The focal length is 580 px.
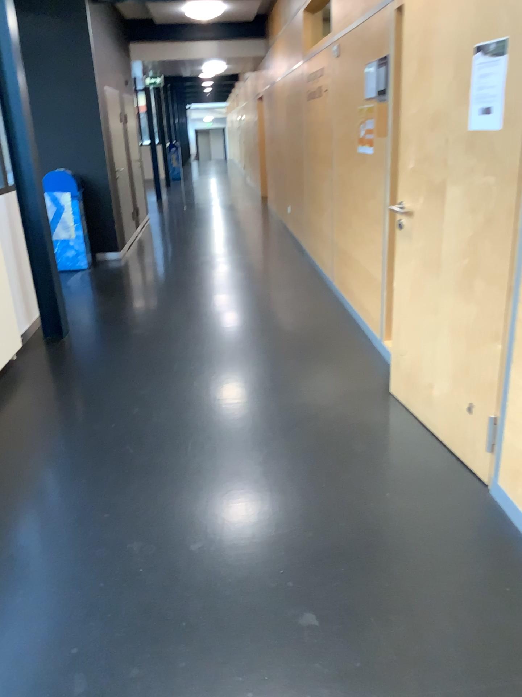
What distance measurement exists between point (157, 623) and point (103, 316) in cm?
320

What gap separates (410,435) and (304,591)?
3.80ft

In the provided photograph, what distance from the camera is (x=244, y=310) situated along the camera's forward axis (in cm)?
485

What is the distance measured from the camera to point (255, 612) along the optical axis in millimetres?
1826

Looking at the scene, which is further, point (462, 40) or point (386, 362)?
point (386, 362)

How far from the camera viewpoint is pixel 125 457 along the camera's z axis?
274 centimetres

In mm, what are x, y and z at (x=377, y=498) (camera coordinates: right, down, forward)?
(483, 643, 2357)

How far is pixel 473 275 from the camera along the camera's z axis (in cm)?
232

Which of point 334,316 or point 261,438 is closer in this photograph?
point 261,438

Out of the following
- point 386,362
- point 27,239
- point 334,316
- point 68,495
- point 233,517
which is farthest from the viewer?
point 334,316

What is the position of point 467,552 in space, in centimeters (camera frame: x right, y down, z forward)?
(73, 75, 204)

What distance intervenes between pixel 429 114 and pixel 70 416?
2351 mm

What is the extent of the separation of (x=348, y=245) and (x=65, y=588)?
327 centimetres

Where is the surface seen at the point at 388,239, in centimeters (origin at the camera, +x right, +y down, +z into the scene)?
(67, -52, 299)

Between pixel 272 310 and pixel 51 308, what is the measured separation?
5.82 ft

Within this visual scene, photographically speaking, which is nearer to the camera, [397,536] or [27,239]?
[397,536]

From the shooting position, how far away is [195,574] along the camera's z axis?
2.00 metres

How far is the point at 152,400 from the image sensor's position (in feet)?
10.8

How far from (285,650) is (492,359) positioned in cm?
132

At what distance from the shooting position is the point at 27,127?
13.2 ft

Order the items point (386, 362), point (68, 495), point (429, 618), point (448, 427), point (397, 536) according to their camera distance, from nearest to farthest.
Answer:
point (429, 618), point (397, 536), point (68, 495), point (448, 427), point (386, 362)

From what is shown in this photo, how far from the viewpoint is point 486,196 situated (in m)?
2.17

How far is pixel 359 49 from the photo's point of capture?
3.90 metres
